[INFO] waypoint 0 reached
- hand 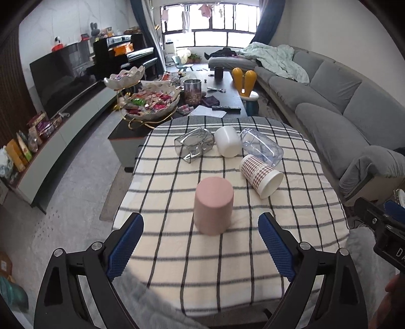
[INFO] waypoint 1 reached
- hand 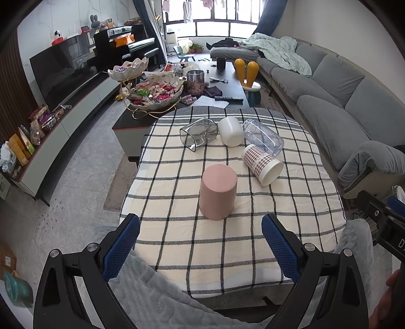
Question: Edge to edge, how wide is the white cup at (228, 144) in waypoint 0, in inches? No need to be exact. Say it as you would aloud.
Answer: three inches

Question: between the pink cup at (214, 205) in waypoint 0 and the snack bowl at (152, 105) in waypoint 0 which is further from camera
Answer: the snack bowl

